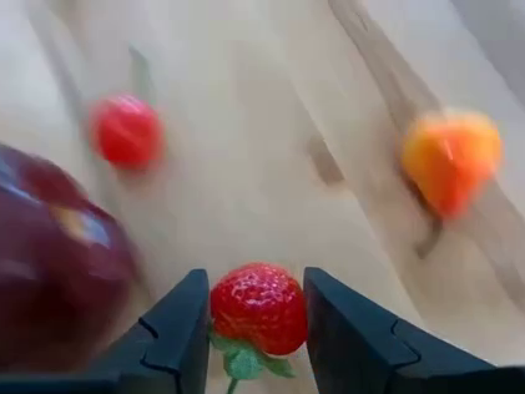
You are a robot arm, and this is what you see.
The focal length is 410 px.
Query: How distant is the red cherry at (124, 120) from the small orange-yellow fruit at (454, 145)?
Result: Straight line: 4.5 inches.
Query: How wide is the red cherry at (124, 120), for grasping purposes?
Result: Approximately 1.0 inches.
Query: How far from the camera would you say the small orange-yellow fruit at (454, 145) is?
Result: It's about 5.4 inches away.
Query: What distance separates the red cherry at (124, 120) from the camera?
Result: About 5.6 inches.
